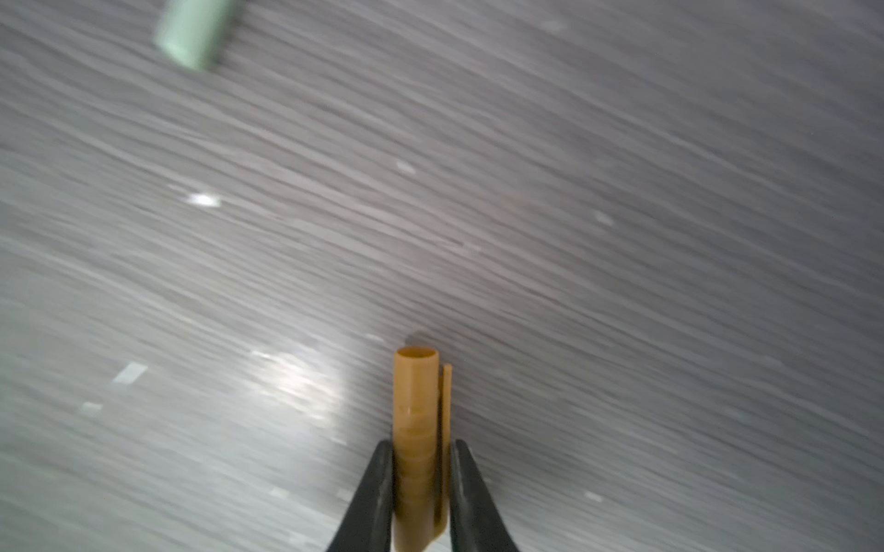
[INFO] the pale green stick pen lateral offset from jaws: Left: 5.9 centimetres.
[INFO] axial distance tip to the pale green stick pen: 4.2 centimetres.
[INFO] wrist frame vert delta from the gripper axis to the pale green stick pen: Up: 10.8 centimetres.
